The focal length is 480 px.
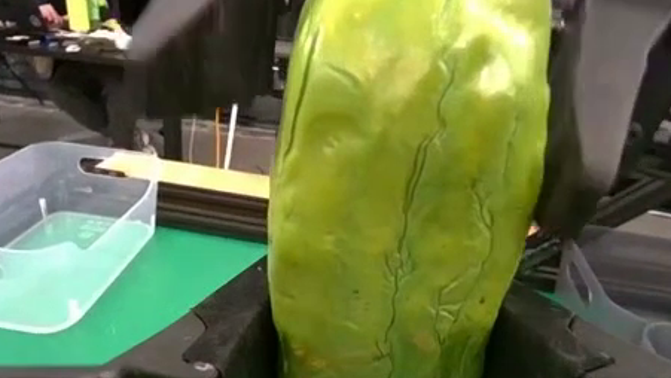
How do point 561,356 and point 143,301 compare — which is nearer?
point 561,356

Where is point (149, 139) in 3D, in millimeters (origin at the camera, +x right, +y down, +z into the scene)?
(-1021, -273, 2616)

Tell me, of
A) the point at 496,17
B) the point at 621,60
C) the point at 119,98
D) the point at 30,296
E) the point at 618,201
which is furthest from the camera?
the point at 119,98

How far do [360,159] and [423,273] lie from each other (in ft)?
0.065

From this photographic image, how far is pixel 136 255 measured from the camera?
1.540 ft

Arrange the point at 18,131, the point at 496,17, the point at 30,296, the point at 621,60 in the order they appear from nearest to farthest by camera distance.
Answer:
the point at 496,17 → the point at 621,60 → the point at 30,296 → the point at 18,131

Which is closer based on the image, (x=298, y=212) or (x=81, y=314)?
(x=298, y=212)

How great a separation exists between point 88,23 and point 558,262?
2.119 m

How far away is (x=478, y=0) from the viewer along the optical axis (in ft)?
0.205

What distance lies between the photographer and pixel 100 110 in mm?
2399

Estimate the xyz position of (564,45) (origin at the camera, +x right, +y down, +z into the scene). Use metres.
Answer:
(0.042, -0.026, 0.088)

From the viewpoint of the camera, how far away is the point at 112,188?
511 millimetres

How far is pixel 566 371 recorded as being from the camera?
6.4 cm

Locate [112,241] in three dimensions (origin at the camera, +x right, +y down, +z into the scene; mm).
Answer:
(-194, 46, 413)

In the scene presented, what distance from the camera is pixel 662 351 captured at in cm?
32.4

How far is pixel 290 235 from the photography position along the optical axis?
0.073 metres

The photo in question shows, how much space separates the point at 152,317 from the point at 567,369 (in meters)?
0.386

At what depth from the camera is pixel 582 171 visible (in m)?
0.070

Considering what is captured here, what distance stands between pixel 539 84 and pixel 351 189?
0.030m

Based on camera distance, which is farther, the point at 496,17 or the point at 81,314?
the point at 81,314

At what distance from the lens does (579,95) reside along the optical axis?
7.7cm

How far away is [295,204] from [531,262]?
1.516 feet

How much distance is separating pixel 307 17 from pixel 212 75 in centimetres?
3.5
